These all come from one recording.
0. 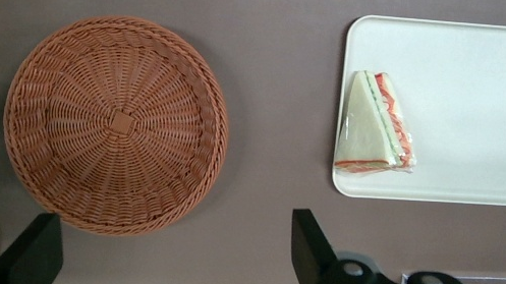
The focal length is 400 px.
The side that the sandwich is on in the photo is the right.
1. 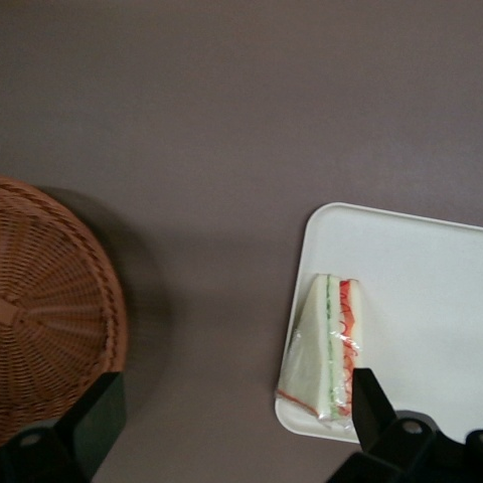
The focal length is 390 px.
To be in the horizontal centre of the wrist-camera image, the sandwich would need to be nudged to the left.
